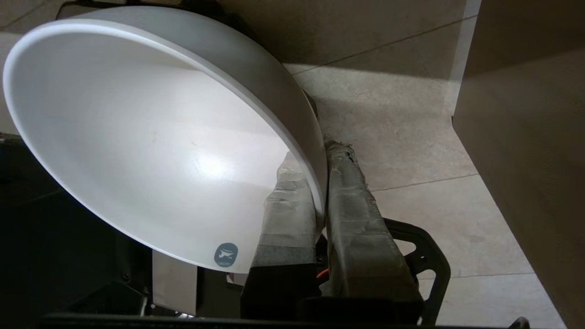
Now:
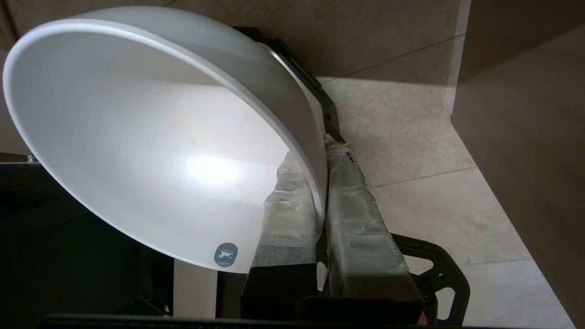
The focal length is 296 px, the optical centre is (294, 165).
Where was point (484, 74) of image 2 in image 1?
[506, 72]
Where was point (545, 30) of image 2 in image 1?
out of view
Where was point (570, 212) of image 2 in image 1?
out of view
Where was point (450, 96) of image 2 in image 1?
[453, 92]
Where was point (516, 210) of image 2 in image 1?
[558, 282]
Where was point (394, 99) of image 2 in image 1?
[385, 94]
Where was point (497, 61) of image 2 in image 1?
[529, 56]
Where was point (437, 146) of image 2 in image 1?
[433, 151]
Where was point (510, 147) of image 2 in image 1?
[549, 185]
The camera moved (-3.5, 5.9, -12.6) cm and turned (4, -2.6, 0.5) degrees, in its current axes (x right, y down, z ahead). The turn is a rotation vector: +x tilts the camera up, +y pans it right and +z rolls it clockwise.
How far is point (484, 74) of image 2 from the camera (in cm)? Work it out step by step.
In image 1: (506, 72)
Lens distortion: small
With the camera's turn undone = (506, 72) rotated by (-4, 2.6, -0.5) degrees = (522, 90)
Disparity in x = 522 - 484 = 38 px
Pixels from centre = 522 - 294 = 228 px
Depth = (focal length · move right - pixels from centre · move ahead) / disparity = (296 · (-3.5) - 228 · (-12.6)) / 38 = (-1036 - (-2872.8)) / 38 = 1836.8 / 38 = 48.3 cm
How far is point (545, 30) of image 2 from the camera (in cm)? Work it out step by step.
In image 1: out of view, so can't triangulate
Depth ≈ 31.8 cm
